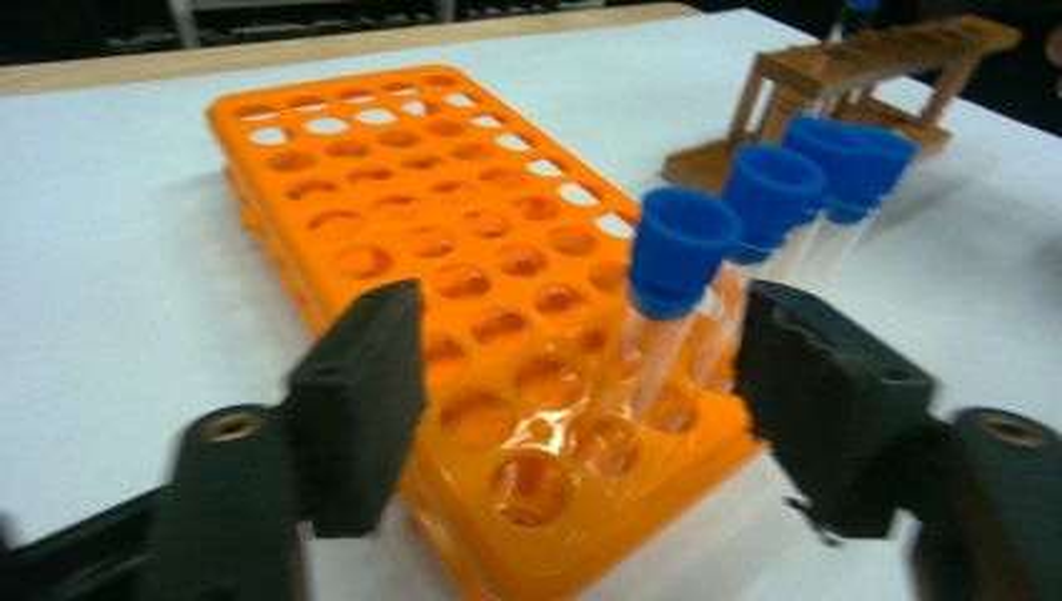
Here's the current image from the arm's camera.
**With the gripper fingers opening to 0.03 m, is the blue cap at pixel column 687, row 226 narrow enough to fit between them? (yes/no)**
Yes.

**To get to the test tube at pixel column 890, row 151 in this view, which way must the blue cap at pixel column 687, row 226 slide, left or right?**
Right.

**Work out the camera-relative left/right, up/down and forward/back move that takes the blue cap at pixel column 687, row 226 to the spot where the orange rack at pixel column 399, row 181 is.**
0.077 m to the left, 0.033 m up, 0.115 m forward.

